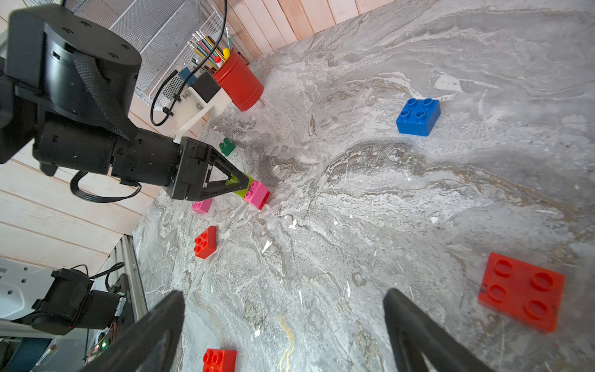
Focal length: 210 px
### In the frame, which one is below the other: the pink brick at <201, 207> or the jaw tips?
The jaw tips.

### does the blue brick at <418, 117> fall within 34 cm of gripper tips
Yes.

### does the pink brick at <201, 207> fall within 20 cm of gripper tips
No.

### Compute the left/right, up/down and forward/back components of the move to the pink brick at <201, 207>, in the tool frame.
Left by 17.9 cm; down by 14.8 cm; forward by 30.4 cm.

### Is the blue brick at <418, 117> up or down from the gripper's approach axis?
Up.

